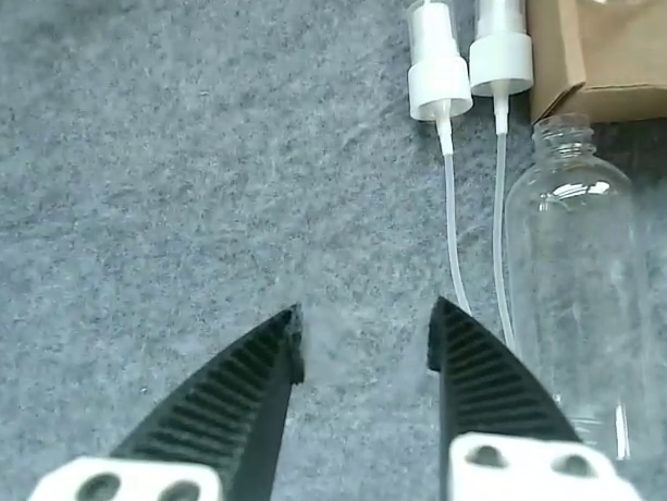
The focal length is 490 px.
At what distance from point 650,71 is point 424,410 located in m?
0.14

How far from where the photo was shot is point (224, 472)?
3.09 inches

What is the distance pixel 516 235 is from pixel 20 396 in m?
0.21

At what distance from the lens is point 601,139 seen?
187 mm

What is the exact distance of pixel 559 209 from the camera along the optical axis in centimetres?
18.6

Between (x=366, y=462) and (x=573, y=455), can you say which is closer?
(x=573, y=455)

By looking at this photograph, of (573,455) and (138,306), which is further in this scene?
(138,306)

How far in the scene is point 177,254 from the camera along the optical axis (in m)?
0.20

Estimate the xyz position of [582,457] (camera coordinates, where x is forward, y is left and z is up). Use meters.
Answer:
(0.078, -0.039, -0.033)

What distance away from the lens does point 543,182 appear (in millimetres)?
168

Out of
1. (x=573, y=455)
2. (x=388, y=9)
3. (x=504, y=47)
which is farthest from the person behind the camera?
(x=388, y=9)

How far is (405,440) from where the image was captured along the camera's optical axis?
0.19m

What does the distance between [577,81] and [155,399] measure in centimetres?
19.2

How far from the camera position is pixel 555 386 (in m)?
0.18

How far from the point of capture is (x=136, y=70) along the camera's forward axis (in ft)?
0.69

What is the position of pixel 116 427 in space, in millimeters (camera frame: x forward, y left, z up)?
(204, 89, -73)

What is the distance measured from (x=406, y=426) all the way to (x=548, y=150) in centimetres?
11.3

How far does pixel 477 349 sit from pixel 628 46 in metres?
0.15

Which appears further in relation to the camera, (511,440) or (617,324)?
(617,324)

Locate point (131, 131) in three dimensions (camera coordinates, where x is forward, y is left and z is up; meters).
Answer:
(0.209, 0.086, 0.051)

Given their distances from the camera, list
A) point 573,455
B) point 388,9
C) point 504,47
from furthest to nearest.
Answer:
point 388,9
point 504,47
point 573,455

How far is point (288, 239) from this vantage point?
199 millimetres
